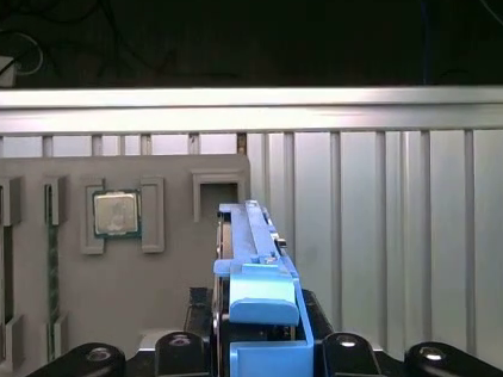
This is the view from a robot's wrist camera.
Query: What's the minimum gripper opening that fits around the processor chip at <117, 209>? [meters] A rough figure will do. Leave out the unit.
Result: 0.03
